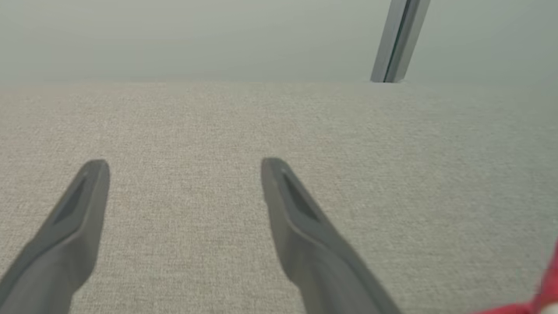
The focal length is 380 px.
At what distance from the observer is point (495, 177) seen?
0.309 m

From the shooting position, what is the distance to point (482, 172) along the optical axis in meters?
0.311

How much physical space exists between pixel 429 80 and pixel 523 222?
591mm

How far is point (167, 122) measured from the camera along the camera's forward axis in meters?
0.326

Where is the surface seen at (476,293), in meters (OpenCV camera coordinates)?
(0.099, 0.069, 0.221)

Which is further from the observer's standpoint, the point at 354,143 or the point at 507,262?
the point at 354,143

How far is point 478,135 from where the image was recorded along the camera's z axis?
36.0cm

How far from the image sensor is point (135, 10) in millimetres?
603

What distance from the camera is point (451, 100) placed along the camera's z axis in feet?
1.410

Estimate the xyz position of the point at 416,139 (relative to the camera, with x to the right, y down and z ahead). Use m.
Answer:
(0.109, -0.016, 0.342)

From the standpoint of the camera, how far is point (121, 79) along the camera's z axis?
0.660 meters

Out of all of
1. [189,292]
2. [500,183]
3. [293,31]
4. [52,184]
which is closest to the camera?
[189,292]

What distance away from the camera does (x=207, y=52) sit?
2.205 ft

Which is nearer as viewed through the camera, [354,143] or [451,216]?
[451,216]

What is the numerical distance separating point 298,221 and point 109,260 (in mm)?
158

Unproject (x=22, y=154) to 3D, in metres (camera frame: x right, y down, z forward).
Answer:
(-0.201, -0.001, 0.266)

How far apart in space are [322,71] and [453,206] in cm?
50.8

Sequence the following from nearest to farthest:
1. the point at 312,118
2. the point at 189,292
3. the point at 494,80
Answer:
1. the point at 189,292
2. the point at 312,118
3. the point at 494,80

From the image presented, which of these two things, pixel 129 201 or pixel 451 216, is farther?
pixel 451 216

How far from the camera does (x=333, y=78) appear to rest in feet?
2.478

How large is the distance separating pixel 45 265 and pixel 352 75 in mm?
743

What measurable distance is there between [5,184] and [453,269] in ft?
0.944

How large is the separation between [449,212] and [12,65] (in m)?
0.707
